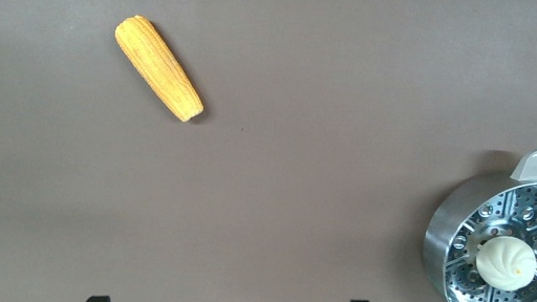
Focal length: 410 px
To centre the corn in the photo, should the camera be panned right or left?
Left
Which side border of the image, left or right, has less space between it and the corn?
Left
